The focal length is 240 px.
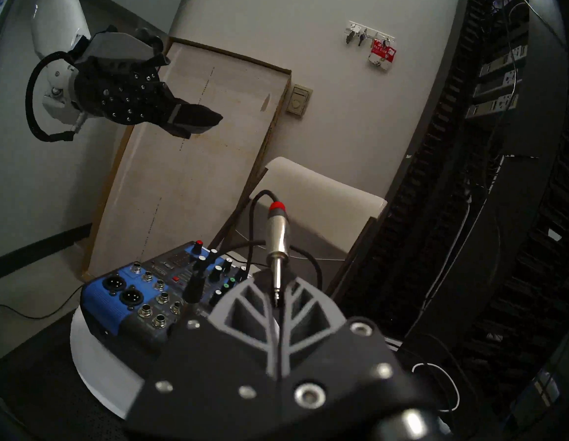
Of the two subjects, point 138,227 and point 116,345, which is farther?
point 138,227

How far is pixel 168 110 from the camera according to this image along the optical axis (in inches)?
10.09

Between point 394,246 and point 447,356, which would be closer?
point 447,356

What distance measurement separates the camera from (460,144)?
0.842m

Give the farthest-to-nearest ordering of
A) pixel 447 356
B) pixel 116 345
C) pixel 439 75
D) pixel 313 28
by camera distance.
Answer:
1. pixel 313 28
2. pixel 439 75
3. pixel 447 356
4. pixel 116 345

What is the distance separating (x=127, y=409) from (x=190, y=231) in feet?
2.968

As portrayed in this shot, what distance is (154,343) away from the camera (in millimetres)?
184

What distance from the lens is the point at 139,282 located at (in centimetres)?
23.1

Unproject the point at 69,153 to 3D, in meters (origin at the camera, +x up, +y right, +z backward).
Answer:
(0.315, -1.022, -0.956)

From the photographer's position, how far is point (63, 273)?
0.988m

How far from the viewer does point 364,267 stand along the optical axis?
107.8cm

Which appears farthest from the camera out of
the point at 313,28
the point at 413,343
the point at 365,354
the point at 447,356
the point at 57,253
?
the point at 57,253

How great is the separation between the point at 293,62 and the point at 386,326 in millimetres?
1297

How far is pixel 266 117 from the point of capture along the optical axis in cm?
97.9

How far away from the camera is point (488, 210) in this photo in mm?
419

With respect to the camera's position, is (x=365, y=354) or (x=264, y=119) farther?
(x=264, y=119)

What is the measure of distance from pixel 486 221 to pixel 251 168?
815 mm

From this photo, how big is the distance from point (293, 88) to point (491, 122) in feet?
2.573

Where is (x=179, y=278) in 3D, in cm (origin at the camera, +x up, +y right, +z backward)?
(-7.0, -12.6, -27.9)

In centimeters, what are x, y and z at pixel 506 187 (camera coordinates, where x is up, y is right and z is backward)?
(5.8, 41.2, -38.5)

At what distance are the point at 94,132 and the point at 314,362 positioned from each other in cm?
145.7

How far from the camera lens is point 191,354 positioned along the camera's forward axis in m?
0.064

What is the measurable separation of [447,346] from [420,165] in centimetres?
75.0
